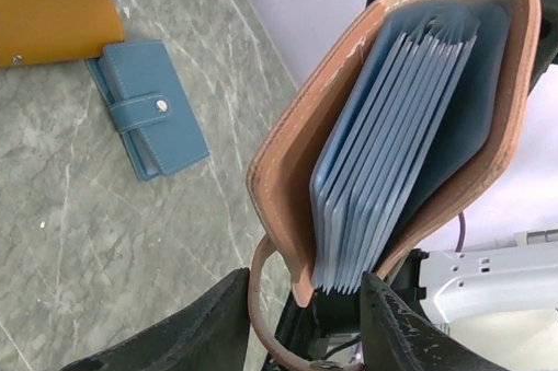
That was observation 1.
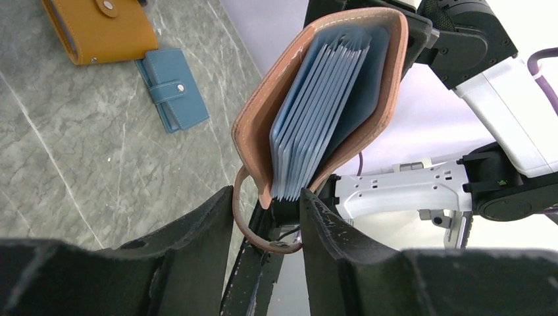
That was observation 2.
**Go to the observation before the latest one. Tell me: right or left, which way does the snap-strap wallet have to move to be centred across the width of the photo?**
right

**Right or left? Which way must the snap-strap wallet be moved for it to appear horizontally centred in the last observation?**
right

